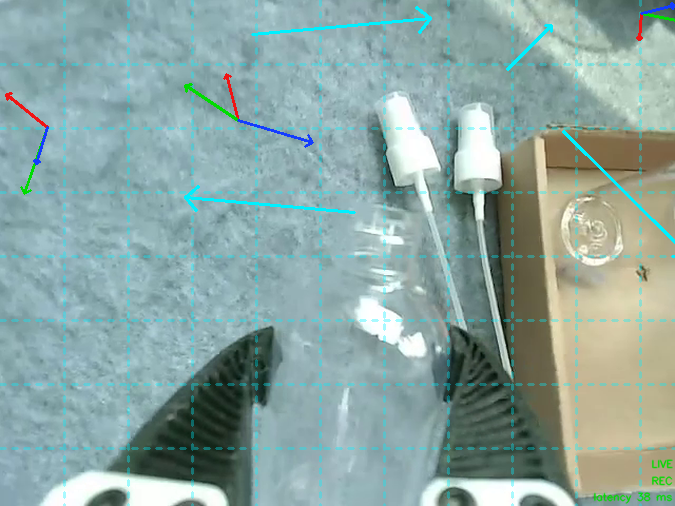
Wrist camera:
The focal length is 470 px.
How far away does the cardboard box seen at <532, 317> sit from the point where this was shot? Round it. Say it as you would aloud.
twenty-one centimetres
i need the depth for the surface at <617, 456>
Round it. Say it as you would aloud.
twenty-three centimetres
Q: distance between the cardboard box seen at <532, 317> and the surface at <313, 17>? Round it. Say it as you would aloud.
eighteen centimetres
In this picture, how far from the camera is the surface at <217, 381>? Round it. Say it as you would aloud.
ten centimetres
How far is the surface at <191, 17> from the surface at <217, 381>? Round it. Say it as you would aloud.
twenty centimetres
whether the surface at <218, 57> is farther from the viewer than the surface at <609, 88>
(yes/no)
no
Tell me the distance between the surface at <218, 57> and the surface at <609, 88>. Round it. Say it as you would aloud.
twenty-one centimetres
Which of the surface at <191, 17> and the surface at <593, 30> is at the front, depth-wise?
the surface at <191, 17>
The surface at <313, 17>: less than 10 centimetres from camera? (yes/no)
no
